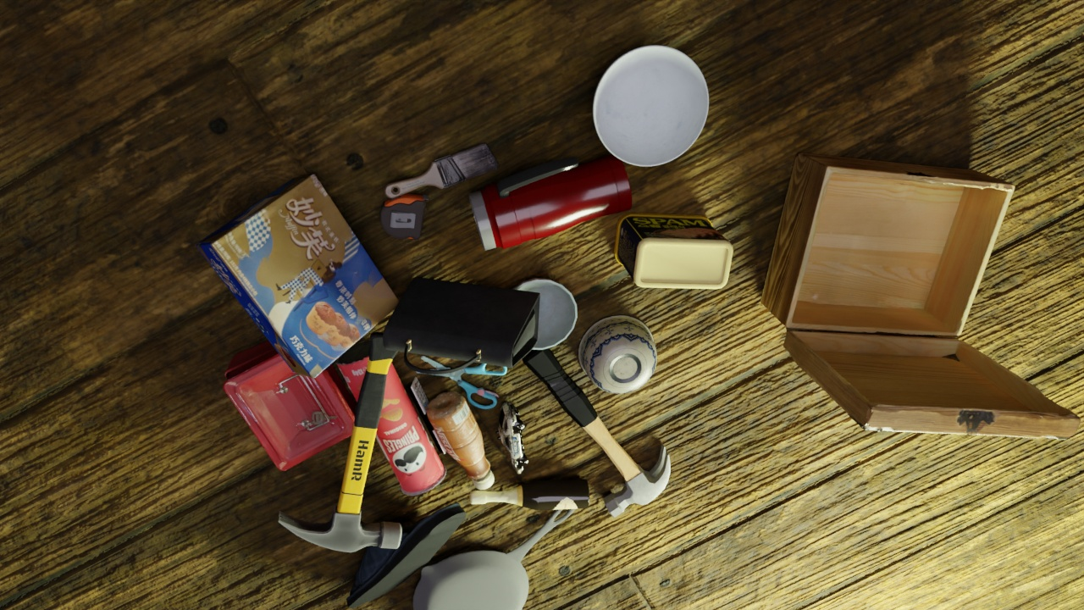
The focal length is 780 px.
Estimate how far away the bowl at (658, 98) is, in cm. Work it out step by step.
Opposite edges: (651, 45), (651, 167)
True span across the view ≈ 15.3 cm
Apparent span = 167 - 45 = 122 px
Depth = focal length * true span / apparent span = 780 * 15.3 / 122 = 97.8 cm
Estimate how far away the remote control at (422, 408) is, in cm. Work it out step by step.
Opposite edges: (413, 378), (443, 454)
True span across the view ≈ 11.9 cm
Apparent span = sqrt((443 - 413)^2 + (454 - 378)^2) = 82 px
Depth = focal length * true span / apparent span = 780 * 11.9 / 82 = 113.2 cm
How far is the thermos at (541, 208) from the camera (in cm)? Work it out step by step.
Opposite edges: (476, 223), (627, 172)
True span across the view ≈ 20.4 cm
Apparent span = sqrt((627 - 476)^2 + (223 - 172)^2) = 159 px
Depth = focal length * true span / apparent span = 780 * 20.4 / 159 = 100.1 cm
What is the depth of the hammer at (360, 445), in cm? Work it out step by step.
Opposite edges: (394, 350), (295, 536)
True span across the view ≈ 28.5 cm
Apparent span = sqrt((394 - 295)^2 + (536 - 350)^2) = 211 px
Depth = focal length * true span / apparent span = 780 * 28.5 / 211 = 105.4 cm
